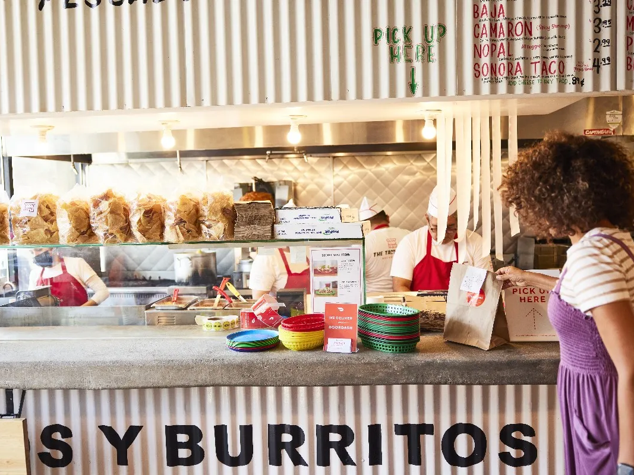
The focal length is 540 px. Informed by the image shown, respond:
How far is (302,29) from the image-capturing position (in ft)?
7.97

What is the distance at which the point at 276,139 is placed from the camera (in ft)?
15.0

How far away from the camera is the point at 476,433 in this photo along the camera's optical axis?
245 cm

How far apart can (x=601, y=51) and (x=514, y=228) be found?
0.91 m

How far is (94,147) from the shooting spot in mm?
4655

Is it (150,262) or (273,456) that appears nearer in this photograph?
(273,456)

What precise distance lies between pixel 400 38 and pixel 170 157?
434 cm

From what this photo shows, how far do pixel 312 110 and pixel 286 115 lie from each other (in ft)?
0.67

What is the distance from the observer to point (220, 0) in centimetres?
245

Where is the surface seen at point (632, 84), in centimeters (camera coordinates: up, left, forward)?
(67, -137, 237)

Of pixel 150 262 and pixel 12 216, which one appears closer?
pixel 12 216

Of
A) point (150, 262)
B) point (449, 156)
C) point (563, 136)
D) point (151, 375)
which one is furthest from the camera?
point (150, 262)

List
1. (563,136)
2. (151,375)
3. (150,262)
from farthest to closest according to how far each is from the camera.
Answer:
(150,262)
(151,375)
(563,136)

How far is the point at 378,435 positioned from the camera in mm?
2475

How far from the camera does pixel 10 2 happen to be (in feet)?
8.40

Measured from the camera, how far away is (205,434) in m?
2.51

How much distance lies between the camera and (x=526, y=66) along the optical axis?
238cm

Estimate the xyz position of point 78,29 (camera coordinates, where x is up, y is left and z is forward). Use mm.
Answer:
(964, 1109, 2521)

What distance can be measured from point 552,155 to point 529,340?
38.4 inches

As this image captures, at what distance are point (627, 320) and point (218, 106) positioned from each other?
1833 millimetres

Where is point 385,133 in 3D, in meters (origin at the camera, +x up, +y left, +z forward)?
(0.82, -0.54, 4.32)

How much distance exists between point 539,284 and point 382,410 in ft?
2.90

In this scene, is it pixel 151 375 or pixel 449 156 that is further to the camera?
pixel 449 156
